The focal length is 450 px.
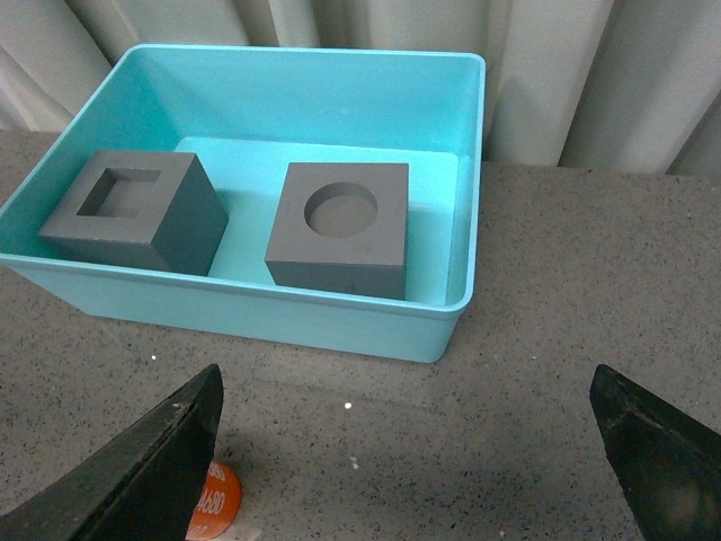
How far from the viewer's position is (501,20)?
0.372m

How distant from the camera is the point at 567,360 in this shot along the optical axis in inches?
12.54

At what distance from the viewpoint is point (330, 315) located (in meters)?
0.272

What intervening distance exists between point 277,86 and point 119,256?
20.8 centimetres

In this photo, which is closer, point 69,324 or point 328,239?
point 328,239

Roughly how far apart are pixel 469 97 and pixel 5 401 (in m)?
0.440

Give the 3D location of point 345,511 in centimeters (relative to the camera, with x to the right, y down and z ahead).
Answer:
(-1.0, 14.7, 27.8)

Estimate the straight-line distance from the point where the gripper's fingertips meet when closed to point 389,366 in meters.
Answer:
0.230

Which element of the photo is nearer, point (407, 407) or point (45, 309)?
point (407, 407)

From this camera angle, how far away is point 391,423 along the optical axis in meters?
0.304

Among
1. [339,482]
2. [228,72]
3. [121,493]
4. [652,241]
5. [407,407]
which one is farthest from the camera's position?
[228,72]

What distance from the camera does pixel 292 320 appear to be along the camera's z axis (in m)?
0.294

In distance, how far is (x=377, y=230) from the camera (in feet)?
0.965

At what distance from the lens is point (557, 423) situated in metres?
0.296

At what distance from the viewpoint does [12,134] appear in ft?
1.687

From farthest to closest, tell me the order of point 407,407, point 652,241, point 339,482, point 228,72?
point 228,72 → point 652,241 → point 407,407 → point 339,482

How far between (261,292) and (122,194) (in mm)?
177

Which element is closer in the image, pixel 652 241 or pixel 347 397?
pixel 347 397

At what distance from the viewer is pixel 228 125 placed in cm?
45.9

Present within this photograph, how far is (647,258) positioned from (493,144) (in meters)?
0.175

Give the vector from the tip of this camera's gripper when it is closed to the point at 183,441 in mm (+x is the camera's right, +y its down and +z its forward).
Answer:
(-40, 7, -21)

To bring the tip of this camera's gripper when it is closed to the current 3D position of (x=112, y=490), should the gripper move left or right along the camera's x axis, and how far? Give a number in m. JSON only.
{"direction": "left", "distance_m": 0.043}

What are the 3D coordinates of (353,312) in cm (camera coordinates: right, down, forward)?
(-0.5, 2.1, 26.4)

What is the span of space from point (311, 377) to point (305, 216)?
0.116 m

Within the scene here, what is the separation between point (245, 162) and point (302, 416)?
10.49 inches

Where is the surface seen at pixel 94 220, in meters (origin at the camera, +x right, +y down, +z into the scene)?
(-0.191, -0.040, 0.318)

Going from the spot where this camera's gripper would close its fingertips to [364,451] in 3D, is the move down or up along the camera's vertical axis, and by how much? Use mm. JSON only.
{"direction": "down", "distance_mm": 93}
